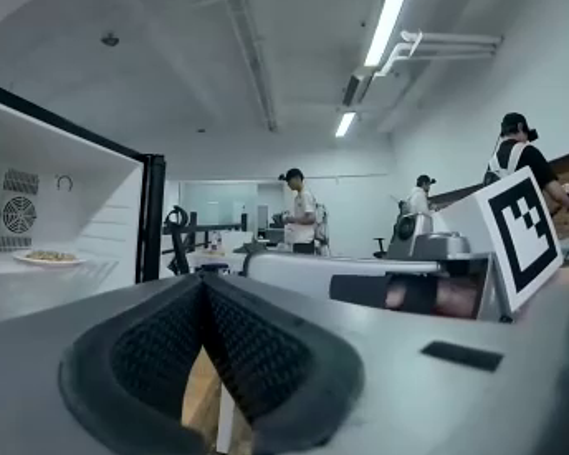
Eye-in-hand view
Compute the depth of the surface at (356, 187) in camera coordinates. Answer in metres. Approximately 5.83 m
Out of the surface at (422, 113) and the surface at (417, 90), which is closer in? The surface at (417, 90)
Along the optical axis, what's the offset from the surface at (63, 282) to the surface at (194, 62) in metres? Approximately 2.39 m
